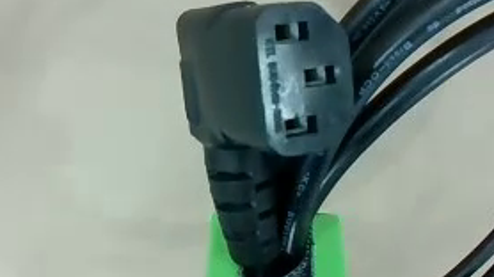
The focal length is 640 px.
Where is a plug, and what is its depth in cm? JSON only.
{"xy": [267, 66], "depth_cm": 9.4}
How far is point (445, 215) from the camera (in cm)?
29.7
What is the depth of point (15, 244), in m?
0.287
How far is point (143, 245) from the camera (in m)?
0.291
